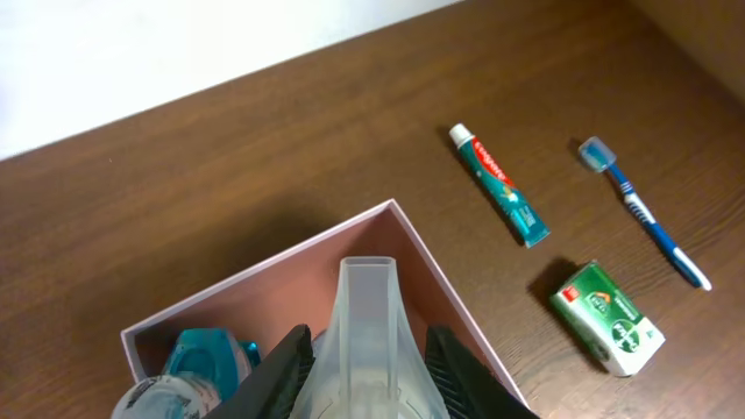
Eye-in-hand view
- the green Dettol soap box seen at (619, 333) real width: 2.2 inches
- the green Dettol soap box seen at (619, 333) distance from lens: 12.7 inches
